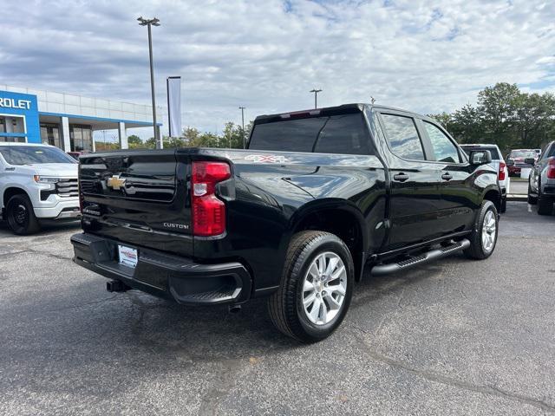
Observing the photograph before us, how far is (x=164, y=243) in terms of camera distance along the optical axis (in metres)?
2.91

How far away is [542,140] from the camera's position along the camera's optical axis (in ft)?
146

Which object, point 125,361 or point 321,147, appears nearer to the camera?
point 125,361

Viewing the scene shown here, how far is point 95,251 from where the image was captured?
11.3 feet

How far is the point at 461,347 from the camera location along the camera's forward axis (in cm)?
318

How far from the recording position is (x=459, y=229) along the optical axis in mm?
5207

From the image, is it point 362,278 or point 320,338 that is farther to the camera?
point 362,278

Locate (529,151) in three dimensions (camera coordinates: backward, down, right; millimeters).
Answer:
(-25141, -3301, 14640)

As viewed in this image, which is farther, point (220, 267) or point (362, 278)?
point (362, 278)

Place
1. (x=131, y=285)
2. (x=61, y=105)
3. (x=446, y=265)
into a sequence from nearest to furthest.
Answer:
(x=131, y=285), (x=446, y=265), (x=61, y=105)

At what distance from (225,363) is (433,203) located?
9.03 feet

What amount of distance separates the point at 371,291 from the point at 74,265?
3820 millimetres

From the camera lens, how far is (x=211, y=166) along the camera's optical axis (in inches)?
104

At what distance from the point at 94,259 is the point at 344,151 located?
7.74 feet

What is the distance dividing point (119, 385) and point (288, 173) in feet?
5.79

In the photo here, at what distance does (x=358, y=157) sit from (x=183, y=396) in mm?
2301

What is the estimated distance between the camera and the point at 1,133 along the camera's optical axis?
92.3ft

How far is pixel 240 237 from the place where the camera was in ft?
8.97

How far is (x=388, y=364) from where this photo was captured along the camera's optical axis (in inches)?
116

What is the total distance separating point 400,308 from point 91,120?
122 ft

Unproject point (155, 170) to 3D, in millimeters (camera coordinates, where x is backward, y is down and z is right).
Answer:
(-2898, -253, -816)

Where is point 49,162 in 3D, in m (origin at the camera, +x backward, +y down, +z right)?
(-8.59, -0.90, -4.52)

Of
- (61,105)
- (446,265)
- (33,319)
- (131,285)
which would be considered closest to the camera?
(131,285)
